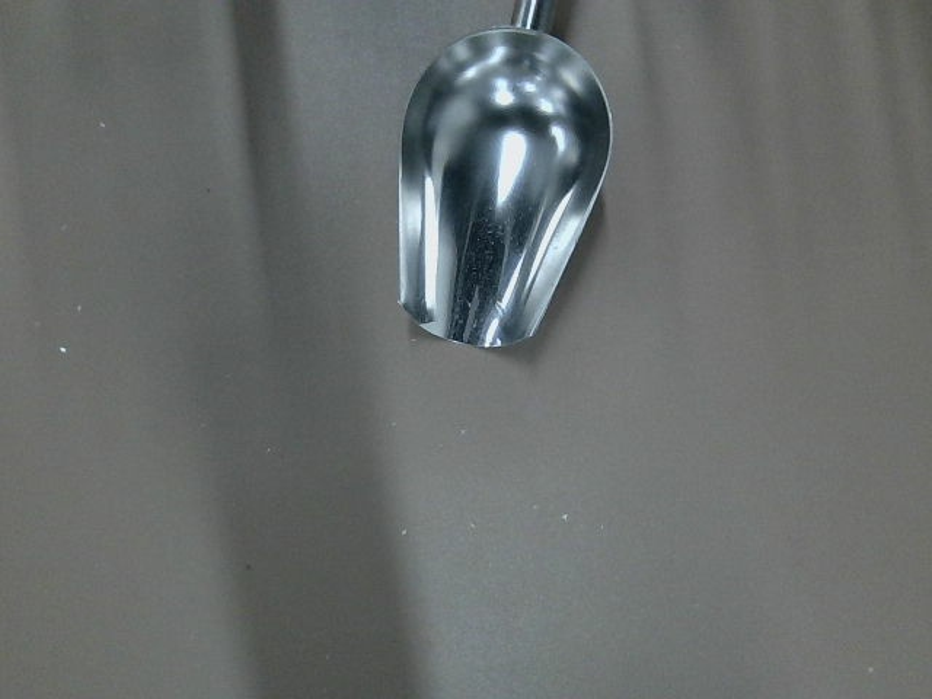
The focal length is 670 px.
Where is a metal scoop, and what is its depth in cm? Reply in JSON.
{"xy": [503, 204], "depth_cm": 32.9}
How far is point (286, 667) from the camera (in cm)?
35.5
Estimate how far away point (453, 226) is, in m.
0.331
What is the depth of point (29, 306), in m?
0.352
